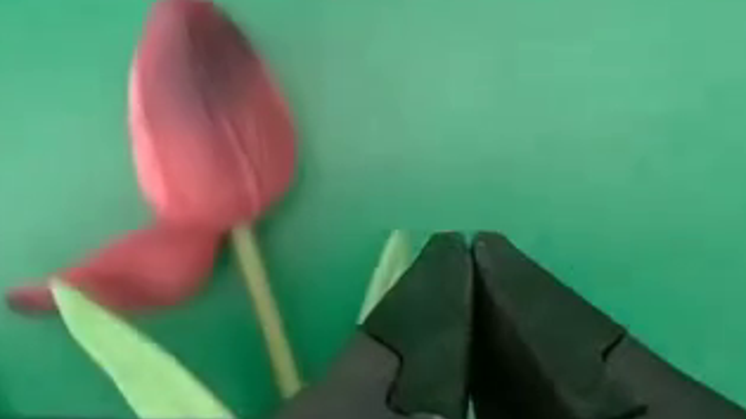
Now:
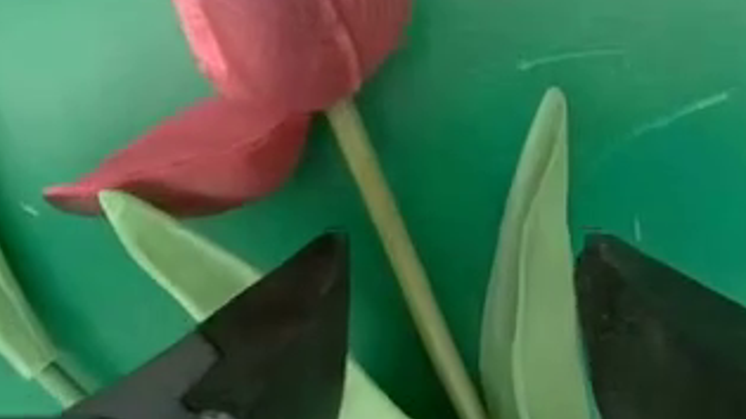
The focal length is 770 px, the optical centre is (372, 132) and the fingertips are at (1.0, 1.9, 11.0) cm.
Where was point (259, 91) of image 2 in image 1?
[189, 212]
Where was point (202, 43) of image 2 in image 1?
[150, 180]
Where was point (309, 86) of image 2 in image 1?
[223, 211]
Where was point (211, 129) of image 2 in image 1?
[149, 245]
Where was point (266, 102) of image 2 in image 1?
[193, 221]
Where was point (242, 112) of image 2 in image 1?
[174, 231]
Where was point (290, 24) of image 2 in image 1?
[209, 176]
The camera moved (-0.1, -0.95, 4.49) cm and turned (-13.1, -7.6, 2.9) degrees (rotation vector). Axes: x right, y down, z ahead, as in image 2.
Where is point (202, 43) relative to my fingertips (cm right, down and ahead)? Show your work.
Match in image 1: (150, 180)
Lens distortion: small
With the camera's turn undone = (150, 180) rotated by (13.1, 7.6, -2.9) degrees = (254, 12)
Disparity in x = 254 - 202 = 52 px
Pixels from centre = 254 - 372 = -118 px
Depth = (focal length * move right - pixels from centre * move ahead) / disparity = (770 * (-0.1) - (-118) * 4.49) / 52 = (-77 - (-529.82)) / 52 = 452.82 / 52 = 8.7 cm
Right of the camera = (x - centre x) * depth / focal length = (202 - 372) * 8.7 / 770 = -1.9 cm
Down from the camera = (y - centre y) * depth / focal length = (43 - 132) * 8.7 / 770 = -1.0 cm
Offset = (right, down, depth) - fingertips = (-1.9, -1.0, 8.7) - (1.0, 1.9, 11.0) = (-2.9, -2.9, -2.3) cm
Between the fingers? no
